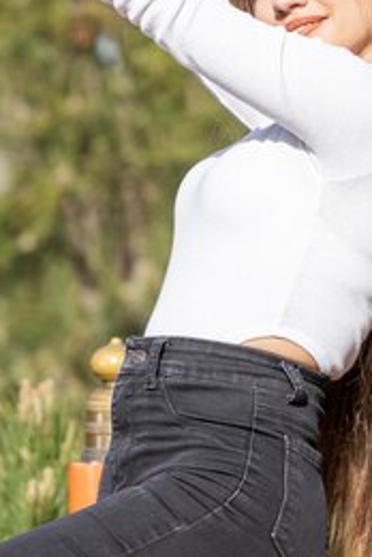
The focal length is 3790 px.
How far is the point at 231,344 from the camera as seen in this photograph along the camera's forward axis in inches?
165

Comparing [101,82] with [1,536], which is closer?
[1,536]

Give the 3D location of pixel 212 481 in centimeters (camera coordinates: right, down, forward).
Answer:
(3, 22, 413)

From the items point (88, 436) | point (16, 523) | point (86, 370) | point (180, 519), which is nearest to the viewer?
point (180, 519)

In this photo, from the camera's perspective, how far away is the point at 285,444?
4213 mm

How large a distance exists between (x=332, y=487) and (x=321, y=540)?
1.21 feet

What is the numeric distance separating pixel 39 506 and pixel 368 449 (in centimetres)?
182

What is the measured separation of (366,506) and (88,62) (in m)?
8.10

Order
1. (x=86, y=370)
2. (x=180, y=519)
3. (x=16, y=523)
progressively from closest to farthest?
1. (x=180, y=519)
2. (x=16, y=523)
3. (x=86, y=370)

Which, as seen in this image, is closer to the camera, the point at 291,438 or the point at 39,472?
the point at 291,438

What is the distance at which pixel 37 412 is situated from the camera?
658 centimetres

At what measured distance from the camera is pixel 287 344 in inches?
166

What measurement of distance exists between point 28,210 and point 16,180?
262mm

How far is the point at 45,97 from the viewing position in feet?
42.0

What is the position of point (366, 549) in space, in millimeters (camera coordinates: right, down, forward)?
(222, 334, 4664)

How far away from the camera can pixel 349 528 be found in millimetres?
4657

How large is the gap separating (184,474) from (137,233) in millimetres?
8633

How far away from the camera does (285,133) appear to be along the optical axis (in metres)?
4.37

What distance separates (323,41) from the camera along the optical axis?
14.4 ft

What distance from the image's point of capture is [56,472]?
6442 millimetres

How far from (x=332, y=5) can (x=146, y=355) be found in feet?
1.58

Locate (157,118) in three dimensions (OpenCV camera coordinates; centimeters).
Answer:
(-10, -53, 1257)

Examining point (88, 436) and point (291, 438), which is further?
point (88, 436)
